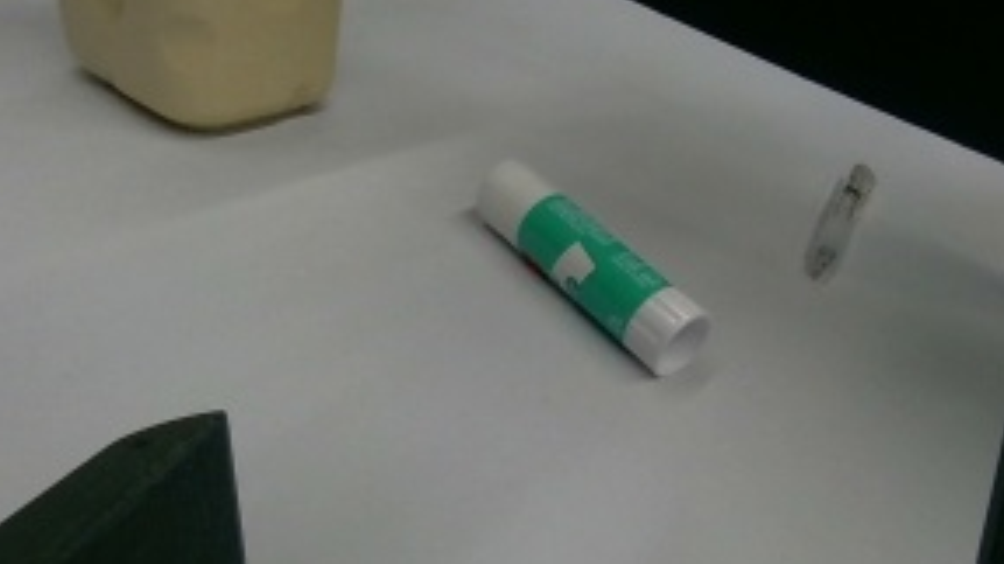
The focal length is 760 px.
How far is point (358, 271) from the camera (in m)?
0.25
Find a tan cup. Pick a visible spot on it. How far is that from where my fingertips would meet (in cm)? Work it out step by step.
Where the fingertips would meet: at (607, 439), depth ≈ 11.4 cm
Tan cup: at (201, 40), depth ≈ 25.8 cm
Ahead = object depth - fingertip depth = 25.8 - 11.4 = 14.4 cm
Right of the fingertips ≈ -12.7 cm
Down from the fingertips ≈ -12.7 cm
Distance = sqrt(ahead^2 + right^2 + down^2) = sqrt(14.4^2 + (-12.7)^2 + (-12.7)^2) = 23.0 cm
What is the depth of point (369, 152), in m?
0.31
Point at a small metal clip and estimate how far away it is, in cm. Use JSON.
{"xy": [841, 225], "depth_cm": 37.1}
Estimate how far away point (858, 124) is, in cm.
50.8
